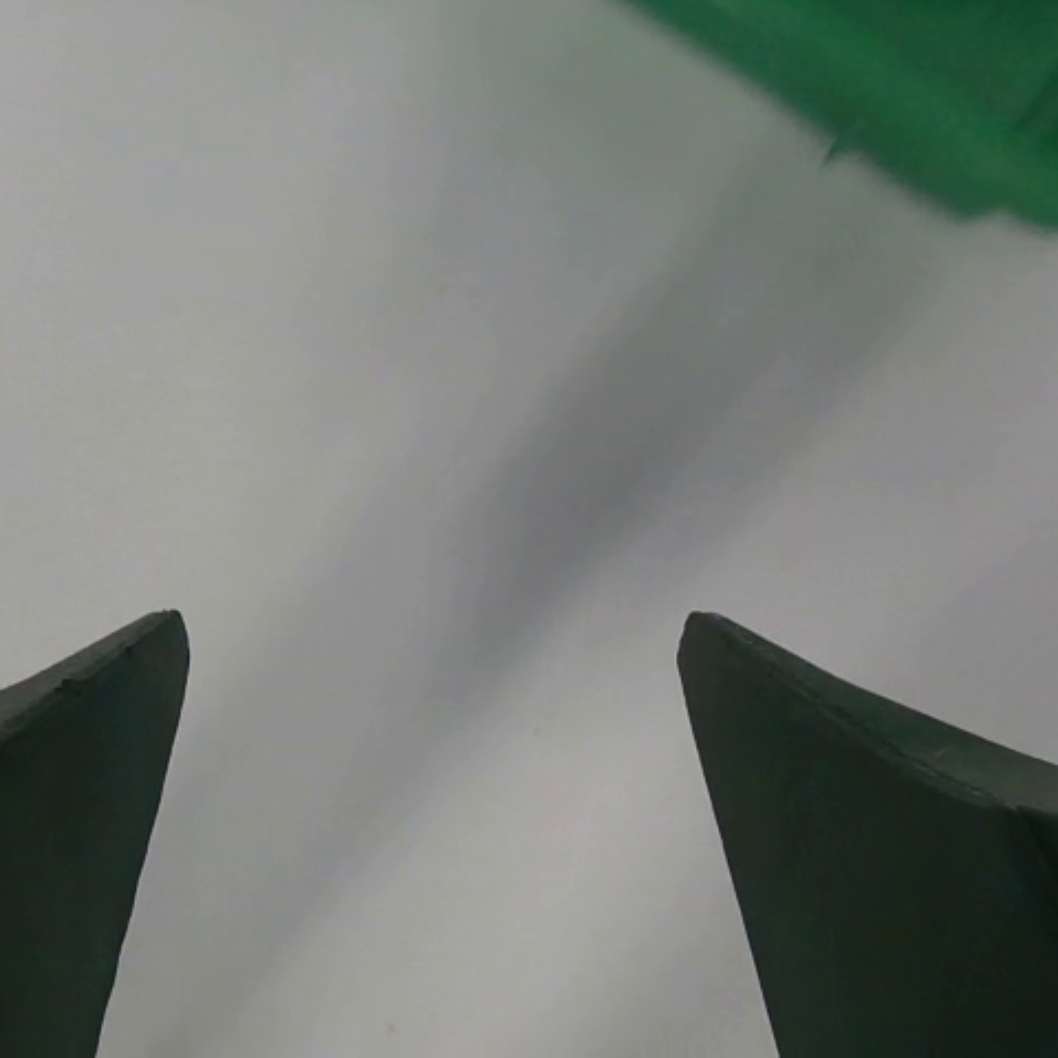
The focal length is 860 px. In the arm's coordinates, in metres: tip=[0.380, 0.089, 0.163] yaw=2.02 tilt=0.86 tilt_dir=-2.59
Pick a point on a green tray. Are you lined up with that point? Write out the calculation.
Green tray: pixel (988, 78)
Where the gripper would land, going straight down: (483, 552)
Offset right in the picture ≈ 0.154 m
Offset up in the picture ≈ 0.144 m
Picture right, in the arm's axes = (cos(yaw), sin(yaw)) = (cos(2.02), sin(2.02)) = (-0.434, 0.901)
Picture up, in the arm's axes = (-sin(yaw), cos(yaw)) = (-0.901, -0.434)
Move = offset right × picture right + offset up × picture up = 0.154 × (-0.434, 0.901) + 0.144 × (-0.901, -0.434) = (-0.197, 0.076) m
Goal = tip + move = (0.380, 0.089) + (-0.197, 0.076) = (0.183, 0.165) m
Distance to move = √((-0.197)² + 0.076²) = 0.211 m
Lined up (within 0.02 m)? 0.211 ≥ 0.02, so no
